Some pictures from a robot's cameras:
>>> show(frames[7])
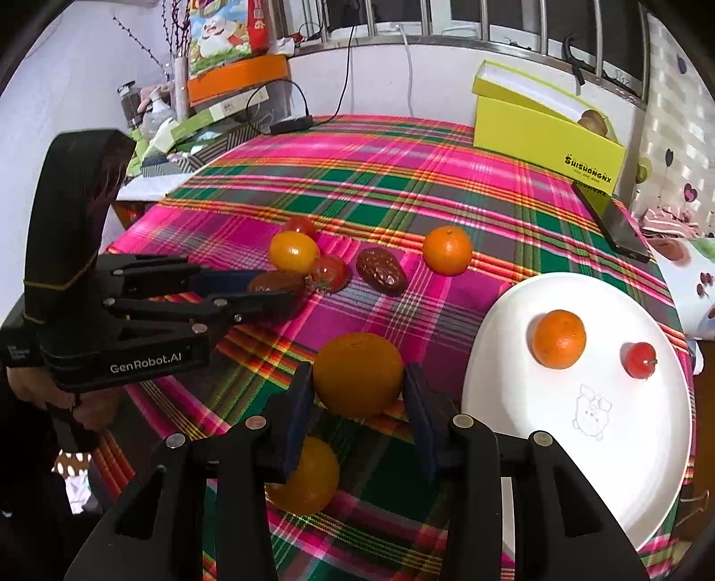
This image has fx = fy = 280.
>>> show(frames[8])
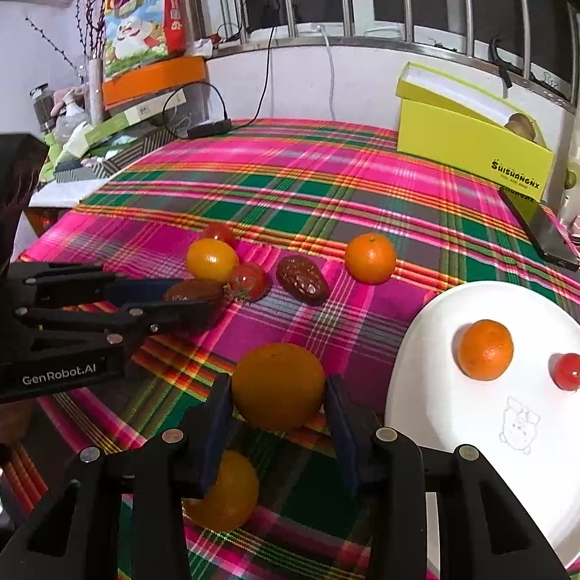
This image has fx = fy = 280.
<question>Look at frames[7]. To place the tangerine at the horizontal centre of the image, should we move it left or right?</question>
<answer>left</answer>
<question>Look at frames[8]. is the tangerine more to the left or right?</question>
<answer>right</answer>
